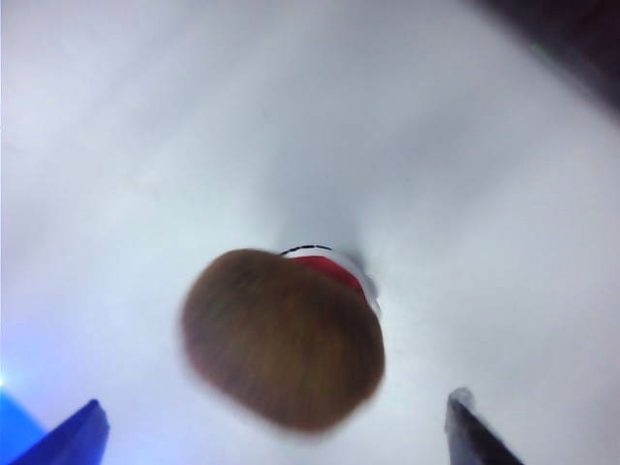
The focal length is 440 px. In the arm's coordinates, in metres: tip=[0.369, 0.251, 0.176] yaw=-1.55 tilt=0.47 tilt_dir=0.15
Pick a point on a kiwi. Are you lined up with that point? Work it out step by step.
Kiwi: at (282, 339)
Going straight down, the gripper lands at: (295, 347)
Gap right in the picture ≈ -0.004 m
Gap up in the picture ≈ 0.002 m
Picture right, in the arm's axes = (cos(yaw), sin(yaw)) = (cos(-1.55), sin(-1.55)) = (0.021, -1.000)
Picture up, in the arm's axes = (-sin(yaw), cos(yaw)) = (1.000, 0.021)
Move = gap right * picture right + gap up * picture up = -0.004 * (0.021, -1.000) + 0.002 * (1.000, 0.021) = (0.002, 0.004) m
Target = tip + move = (0.369, 0.251) + (0.002, 0.004) = (0.371, 0.255) m
Distance to move = sqrt(0.002^2 + 0.004^2) = 0.004 m
Lined up (within 0.02 m)? 0.004 < 0.02, so yes
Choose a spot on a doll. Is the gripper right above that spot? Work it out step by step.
Doll: at (334, 266)
Going straight down, the gripper lands at: (295, 347)
Gap right in the picture ≈ 0.009 m
Gap up in the picture ≈ 0.014 m
Picture right, in the arm's axes = (cos(yaw), sin(yaw)) = (cos(-1.55), sin(-1.55)) = (0.021, -1.000)
Picture up, in the arm's axes = (-sin(yaw), cos(yaw)) = (1.000, 0.021)
Move = gap right * picture right + gap up * picture up = 0.009 * (0.021, -1.000) + 0.014 * (1.000, 0.021) = (0.014, -0.009) m
Target = tip + move = (0.369, 0.251) + (0.014, -0.009) = (0.383, 0.242) m
Distance to move = sqrt(0.014^2 + (-0.009)^2) = 0.017 m
Lined up (within 0.02 m)? 0.017 < 0.02, so yes
